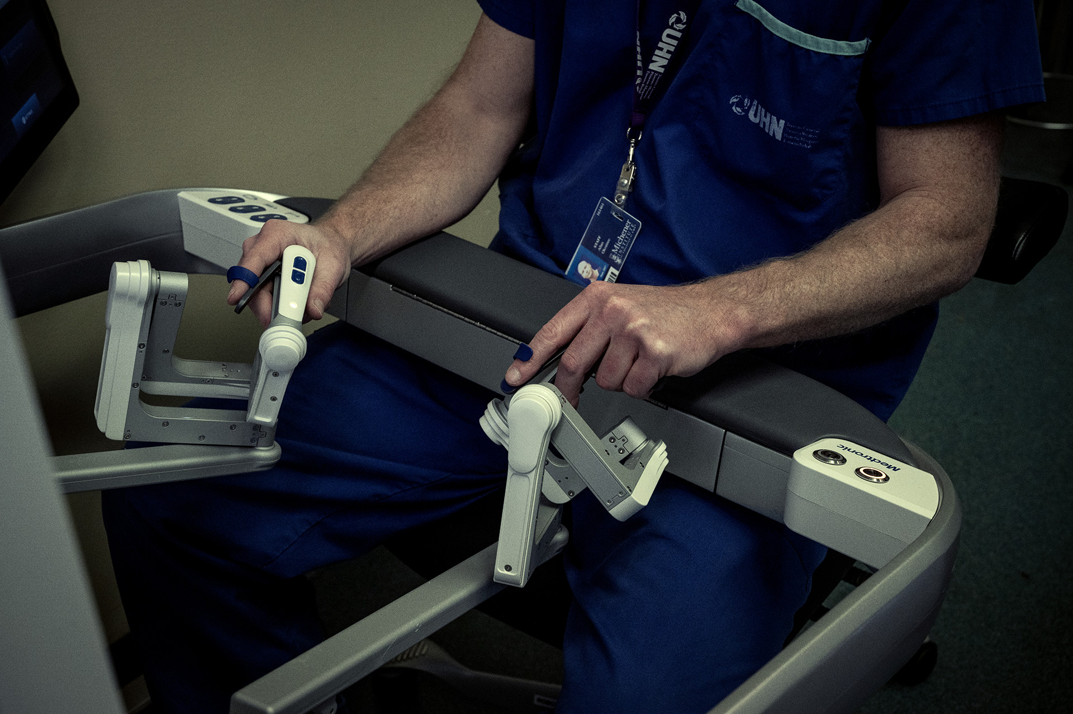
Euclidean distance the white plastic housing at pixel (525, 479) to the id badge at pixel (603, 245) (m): 0.32
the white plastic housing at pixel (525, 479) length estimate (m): 0.13
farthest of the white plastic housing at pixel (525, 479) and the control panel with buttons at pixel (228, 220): control panel with buttons
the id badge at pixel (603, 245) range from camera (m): 1.11
